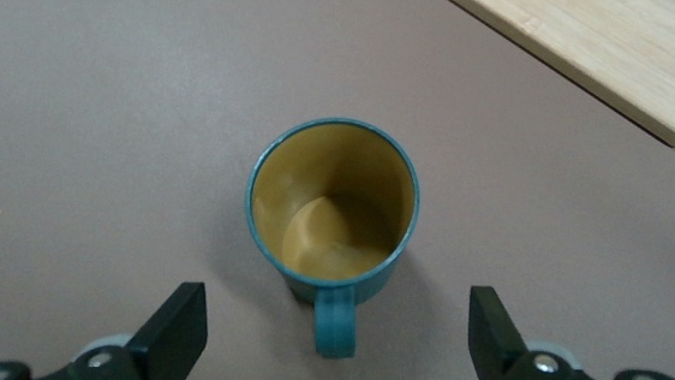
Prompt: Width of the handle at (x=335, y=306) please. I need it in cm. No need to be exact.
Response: 2

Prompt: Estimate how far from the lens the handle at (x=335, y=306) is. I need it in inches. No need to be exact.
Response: 8

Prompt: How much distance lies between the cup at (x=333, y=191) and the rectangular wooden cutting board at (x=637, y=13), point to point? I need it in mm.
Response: 296

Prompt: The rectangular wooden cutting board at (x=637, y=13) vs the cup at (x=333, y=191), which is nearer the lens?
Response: cup

